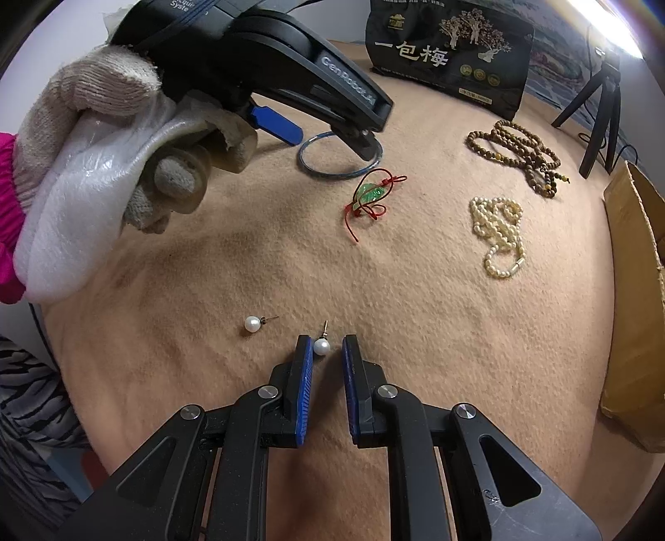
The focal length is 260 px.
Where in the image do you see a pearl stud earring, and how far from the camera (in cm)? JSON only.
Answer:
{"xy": [321, 346], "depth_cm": 12.3}

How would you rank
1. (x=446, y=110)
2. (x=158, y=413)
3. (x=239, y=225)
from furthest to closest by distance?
1. (x=446, y=110)
2. (x=239, y=225)
3. (x=158, y=413)

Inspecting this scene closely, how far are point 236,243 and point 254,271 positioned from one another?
2.8 cm

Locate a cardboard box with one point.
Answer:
(636,291)

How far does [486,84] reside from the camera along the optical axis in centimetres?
20.4

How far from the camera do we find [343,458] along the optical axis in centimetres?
9.9

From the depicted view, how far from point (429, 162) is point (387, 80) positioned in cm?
20.7

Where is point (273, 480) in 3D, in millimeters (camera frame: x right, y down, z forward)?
(-27, 102, 97)

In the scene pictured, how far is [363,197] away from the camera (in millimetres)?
168

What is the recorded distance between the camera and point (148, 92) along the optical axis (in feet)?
0.208

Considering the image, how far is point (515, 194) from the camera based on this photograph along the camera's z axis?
6.28 inches

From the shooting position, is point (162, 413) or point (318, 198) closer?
point (162, 413)

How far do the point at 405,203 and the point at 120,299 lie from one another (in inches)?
9.16

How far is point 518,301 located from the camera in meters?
0.121

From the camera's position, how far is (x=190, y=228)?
0.587ft

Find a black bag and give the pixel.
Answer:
[449, 50]

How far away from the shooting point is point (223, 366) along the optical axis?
128mm

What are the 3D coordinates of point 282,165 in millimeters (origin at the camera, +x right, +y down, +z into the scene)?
(-37, -92, 197)

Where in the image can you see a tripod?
(603, 108)

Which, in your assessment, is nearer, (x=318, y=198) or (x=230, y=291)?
(x=230, y=291)

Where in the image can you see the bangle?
[333,175]

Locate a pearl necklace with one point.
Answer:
(499, 233)

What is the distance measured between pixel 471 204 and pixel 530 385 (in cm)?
12.6
